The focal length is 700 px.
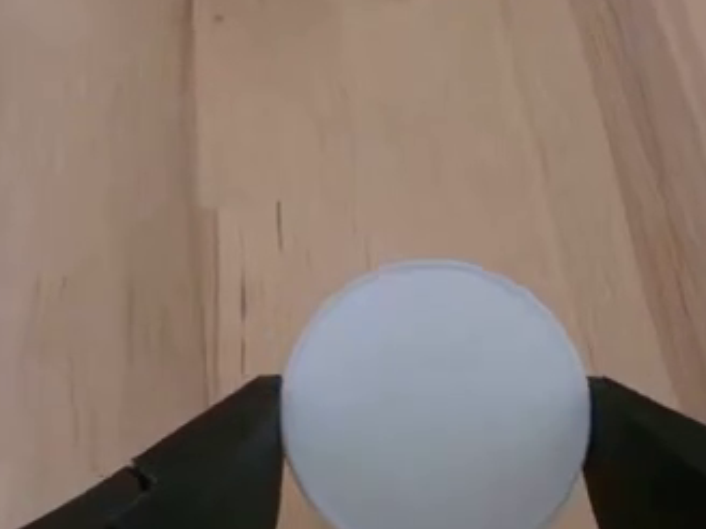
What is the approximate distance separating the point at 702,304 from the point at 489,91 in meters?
0.081

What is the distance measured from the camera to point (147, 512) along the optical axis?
65 millimetres

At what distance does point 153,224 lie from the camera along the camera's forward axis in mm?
185

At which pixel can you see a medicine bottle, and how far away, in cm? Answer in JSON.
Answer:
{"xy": [433, 409], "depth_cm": 10.0}

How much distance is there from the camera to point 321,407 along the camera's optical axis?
10.0 centimetres

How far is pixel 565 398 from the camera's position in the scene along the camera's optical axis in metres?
0.100

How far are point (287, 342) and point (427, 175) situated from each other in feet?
0.193

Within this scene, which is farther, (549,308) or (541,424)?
(549,308)

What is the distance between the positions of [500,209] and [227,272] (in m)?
0.073

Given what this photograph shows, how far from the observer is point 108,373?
16.9cm

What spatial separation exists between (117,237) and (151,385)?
42 mm

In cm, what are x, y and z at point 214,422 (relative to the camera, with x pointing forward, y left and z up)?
(8.8, 1.7, -2.0)

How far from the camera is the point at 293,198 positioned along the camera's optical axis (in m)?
0.187

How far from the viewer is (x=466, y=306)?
0.344 feet

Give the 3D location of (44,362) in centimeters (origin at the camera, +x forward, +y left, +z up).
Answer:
(17.1, 7.5, -2.4)

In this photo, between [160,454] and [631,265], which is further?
[631,265]

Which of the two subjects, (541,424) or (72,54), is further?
(72,54)

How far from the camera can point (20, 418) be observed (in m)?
0.166
